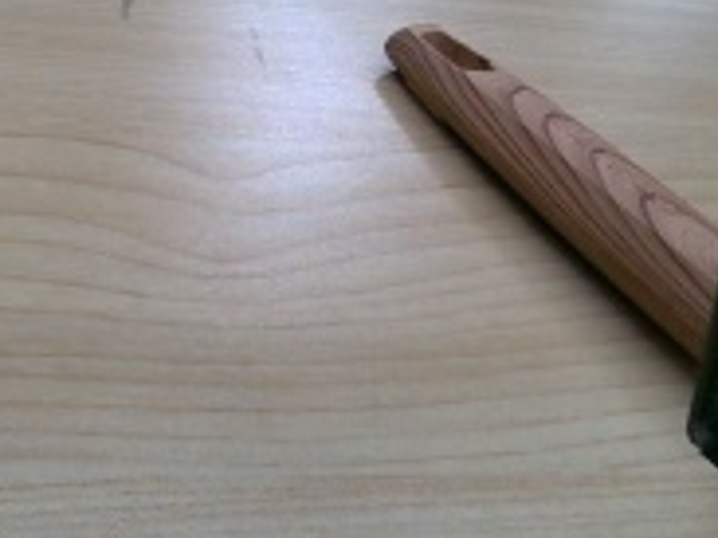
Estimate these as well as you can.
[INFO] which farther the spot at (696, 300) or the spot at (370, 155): spot at (370, 155)
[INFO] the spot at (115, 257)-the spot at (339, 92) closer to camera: spot at (115, 257)
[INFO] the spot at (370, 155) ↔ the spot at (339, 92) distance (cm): 2.5
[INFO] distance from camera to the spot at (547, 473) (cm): 15.0
